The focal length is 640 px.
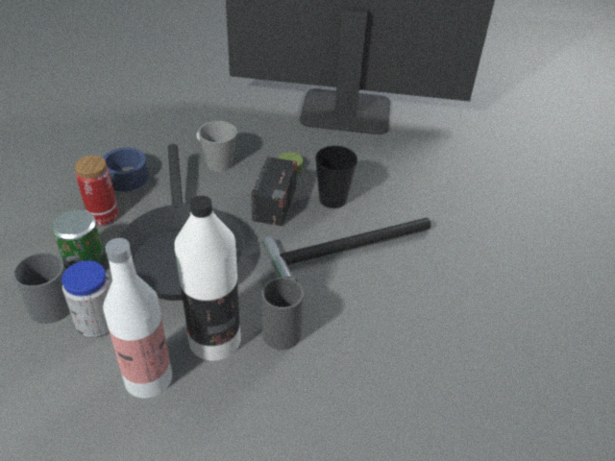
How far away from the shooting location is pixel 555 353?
1100 mm

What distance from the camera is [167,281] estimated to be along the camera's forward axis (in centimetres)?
118.0

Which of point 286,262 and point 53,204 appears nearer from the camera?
point 286,262

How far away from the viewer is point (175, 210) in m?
1.28

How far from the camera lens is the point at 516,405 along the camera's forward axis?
102.3cm

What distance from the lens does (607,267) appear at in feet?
4.12

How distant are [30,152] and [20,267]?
0.47 m

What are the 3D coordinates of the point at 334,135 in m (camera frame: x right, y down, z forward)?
(0.066, -0.229, 1.545)

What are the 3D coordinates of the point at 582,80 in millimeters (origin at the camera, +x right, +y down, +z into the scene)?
(770, -421, 1786)

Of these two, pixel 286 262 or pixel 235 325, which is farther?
pixel 286 262

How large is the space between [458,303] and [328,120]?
0.61 metres

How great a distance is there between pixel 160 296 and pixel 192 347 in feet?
0.40

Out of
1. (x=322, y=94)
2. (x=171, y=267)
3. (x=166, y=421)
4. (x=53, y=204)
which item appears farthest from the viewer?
(x=322, y=94)

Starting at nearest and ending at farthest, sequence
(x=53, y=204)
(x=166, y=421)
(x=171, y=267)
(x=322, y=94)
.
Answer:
(x=166, y=421) < (x=171, y=267) < (x=53, y=204) < (x=322, y=94)

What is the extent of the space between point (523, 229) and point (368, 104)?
53.2 centimetres

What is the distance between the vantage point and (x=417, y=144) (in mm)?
1532

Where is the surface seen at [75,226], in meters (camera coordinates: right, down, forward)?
(-0.409, -0.008, 1.126)

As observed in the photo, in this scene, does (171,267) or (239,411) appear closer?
(239,411)

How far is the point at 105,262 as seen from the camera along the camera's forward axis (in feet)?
3.96

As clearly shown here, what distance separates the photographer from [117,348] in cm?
92.9

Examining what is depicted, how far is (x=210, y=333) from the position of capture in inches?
39.87

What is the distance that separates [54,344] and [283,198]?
19.52 inches

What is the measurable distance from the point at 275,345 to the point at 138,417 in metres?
0.24
